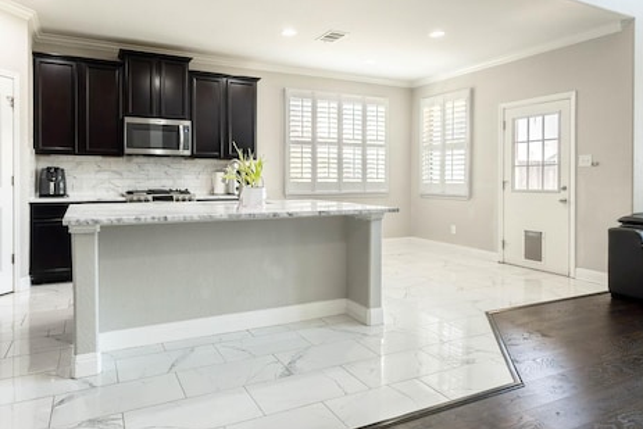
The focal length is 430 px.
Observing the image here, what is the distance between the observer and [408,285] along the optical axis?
4.58m

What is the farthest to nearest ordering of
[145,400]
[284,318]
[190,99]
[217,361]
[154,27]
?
1. [190,99]
2. [154,27]
3. [284,318]
4. [217,361]
5. [145,400]

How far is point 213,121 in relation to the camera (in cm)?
521

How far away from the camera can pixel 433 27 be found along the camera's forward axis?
447 centimetres

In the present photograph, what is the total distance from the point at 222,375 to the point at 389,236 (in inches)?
195

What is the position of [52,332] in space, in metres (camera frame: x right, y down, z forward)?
(-1.92, 0.84, 2.92)

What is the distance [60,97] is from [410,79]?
5.07 meters

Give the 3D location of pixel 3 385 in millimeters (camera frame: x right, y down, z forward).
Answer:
(-1692, 908, 2176)

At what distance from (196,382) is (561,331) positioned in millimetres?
2635

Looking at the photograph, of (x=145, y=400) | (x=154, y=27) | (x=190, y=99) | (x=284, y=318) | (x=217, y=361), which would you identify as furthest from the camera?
(x=190, y=99)

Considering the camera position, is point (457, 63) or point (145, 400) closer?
point (145, 400)

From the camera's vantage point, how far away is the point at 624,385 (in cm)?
254

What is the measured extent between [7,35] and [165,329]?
10.4 ft

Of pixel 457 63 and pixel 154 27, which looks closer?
pixel 154 27

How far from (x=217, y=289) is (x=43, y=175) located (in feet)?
9.32

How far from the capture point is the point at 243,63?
562 centimetres

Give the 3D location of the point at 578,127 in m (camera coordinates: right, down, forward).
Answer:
(2.78, -0.97, 4.93)

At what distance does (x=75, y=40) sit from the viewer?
4.52 meters

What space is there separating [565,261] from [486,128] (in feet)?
6.34

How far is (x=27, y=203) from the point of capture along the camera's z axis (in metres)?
3.97

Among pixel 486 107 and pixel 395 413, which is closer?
pixel 395 413

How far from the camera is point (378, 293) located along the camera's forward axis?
10.8 feet

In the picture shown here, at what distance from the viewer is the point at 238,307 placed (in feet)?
10.1
